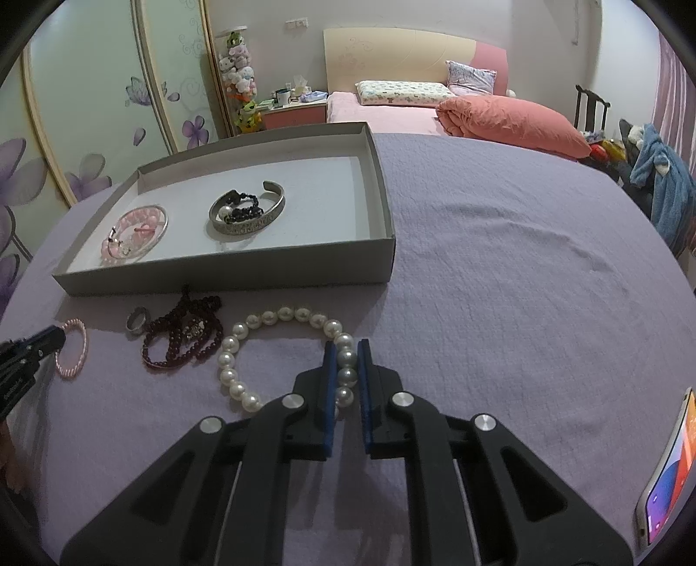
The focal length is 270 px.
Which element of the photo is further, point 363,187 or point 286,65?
point 286,65

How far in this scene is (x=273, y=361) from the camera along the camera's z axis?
12.9 centimetres

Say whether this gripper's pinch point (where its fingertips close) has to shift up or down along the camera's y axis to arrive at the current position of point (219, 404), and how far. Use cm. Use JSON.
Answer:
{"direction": "down", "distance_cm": 2.4}

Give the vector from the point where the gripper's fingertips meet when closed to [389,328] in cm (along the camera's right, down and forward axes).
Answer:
(2.1, -1.3, 0.9)

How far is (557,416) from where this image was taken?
0.095 meters

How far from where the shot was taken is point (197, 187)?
0.256 metres

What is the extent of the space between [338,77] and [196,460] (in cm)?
219.3

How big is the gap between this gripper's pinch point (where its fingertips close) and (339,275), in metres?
0.045

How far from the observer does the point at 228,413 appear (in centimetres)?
11.1

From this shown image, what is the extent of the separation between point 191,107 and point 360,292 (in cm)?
193.2

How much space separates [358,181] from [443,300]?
14.0 cm

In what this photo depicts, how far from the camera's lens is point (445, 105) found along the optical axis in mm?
1107

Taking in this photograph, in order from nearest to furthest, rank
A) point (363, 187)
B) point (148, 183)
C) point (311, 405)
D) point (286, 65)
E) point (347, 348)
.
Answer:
1. point (311, 405)
2. point (347, 348)
3. point (363, 187)
4. point (148, 183)
5. point (286, 65)

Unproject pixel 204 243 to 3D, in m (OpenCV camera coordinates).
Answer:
(-0.114, -0.032, 0.190)

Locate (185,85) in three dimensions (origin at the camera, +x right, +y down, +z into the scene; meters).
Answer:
(-1.052, -1.285, 1.124)

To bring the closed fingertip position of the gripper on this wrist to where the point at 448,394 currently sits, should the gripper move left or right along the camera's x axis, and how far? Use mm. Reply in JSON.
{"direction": "right", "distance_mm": 47}

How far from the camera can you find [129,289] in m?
0.155

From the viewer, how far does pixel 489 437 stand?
0.056 m

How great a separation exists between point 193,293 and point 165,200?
0.582 feet

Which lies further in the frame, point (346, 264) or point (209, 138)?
point (209, 138)

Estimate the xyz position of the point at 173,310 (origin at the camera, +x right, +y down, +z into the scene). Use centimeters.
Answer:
(-11.5, 1.7, 14.9)

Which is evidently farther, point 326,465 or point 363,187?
point 363,187

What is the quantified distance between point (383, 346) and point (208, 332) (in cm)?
9.9

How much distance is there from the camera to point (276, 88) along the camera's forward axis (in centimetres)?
163.1

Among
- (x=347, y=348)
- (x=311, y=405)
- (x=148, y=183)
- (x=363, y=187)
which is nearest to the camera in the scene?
(x=311, y=405)

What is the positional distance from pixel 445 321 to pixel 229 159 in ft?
0.970

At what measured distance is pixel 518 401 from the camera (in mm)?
105
